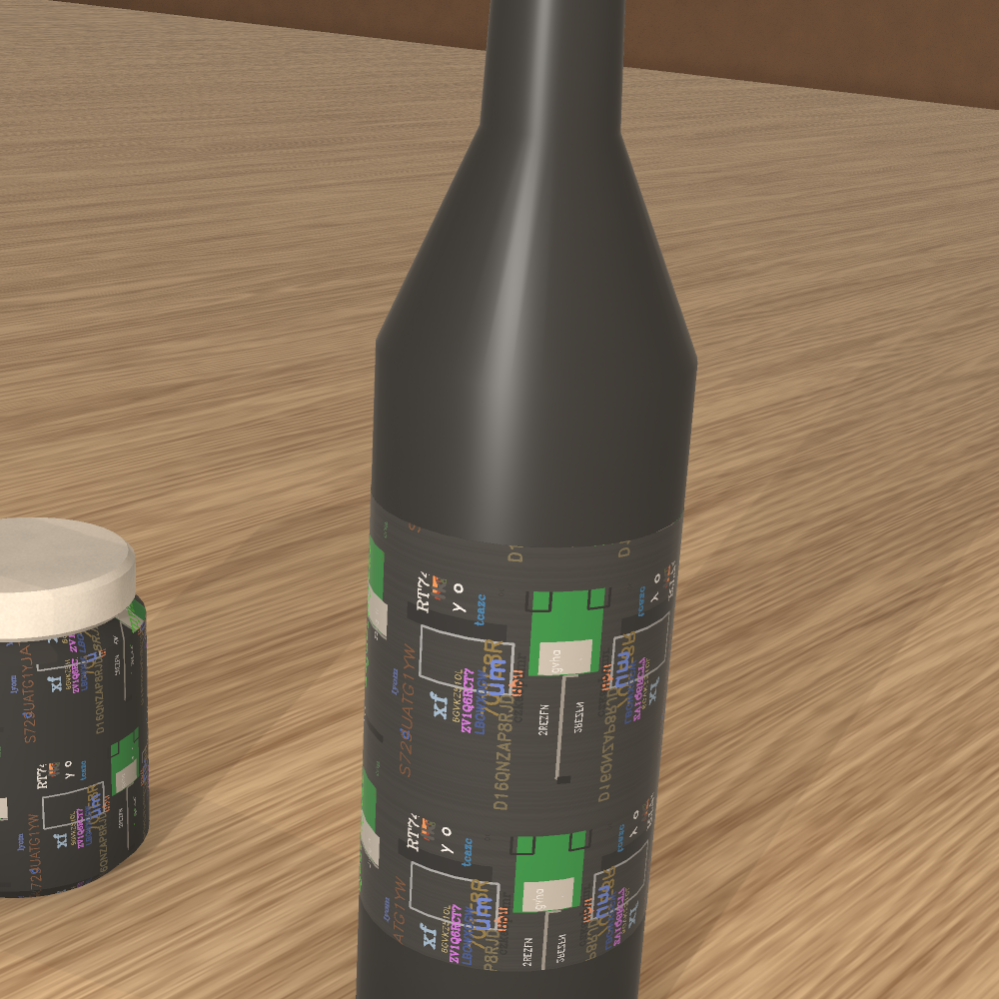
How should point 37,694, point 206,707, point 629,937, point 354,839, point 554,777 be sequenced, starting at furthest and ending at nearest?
point 206,707 → point 354,839 → point 37,694 → point 629,937 → point 554,777

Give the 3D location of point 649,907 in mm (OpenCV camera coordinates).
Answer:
(46, 124, 507)

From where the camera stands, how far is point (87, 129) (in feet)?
7.277

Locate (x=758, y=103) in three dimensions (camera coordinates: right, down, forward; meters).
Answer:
(0.485, -0.741, 3.117)

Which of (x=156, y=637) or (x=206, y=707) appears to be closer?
(x=206, y=707)

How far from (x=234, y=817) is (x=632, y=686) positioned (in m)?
0.202

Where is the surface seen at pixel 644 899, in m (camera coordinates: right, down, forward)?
(0.037, 0.103, 0.428)

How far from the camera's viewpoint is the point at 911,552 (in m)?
0.821

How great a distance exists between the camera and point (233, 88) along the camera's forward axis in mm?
2852

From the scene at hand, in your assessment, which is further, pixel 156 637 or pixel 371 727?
pixel 156 637

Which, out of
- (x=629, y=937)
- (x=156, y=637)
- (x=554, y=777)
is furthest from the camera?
(x=156, y=637)

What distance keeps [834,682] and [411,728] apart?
0.318 metres

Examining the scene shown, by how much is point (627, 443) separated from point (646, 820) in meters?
0.104

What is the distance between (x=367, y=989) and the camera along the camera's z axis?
1.415 ft

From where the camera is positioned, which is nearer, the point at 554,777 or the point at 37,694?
the point at 554,777

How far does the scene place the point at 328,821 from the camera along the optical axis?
54.6cm

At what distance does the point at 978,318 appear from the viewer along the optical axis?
1.364 m

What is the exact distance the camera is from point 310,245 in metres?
1.512

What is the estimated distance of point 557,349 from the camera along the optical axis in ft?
1.176

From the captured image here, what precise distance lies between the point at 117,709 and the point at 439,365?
0.182 m

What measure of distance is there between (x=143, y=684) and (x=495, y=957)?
156 millimetres

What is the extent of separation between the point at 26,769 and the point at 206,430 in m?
0.493

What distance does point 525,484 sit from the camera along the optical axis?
36.4 centimetres
